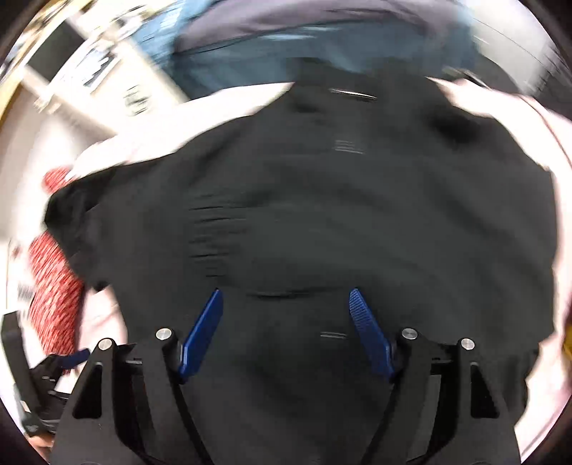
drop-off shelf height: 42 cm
Please tell me the depth of the jacket located at x=340, y=215 as seen from the camera. Answer in inches. No need to be exact.

8 inches

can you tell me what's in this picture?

A dark garment is spread out on a pale surface, with black gripper fingers with blue strips in front and some other fabrics around the edges.

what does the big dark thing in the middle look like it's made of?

dark fabric

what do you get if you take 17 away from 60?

You get 43.

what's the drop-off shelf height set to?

The drop-off shelf height is 42 cm.

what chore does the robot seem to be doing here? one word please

folding

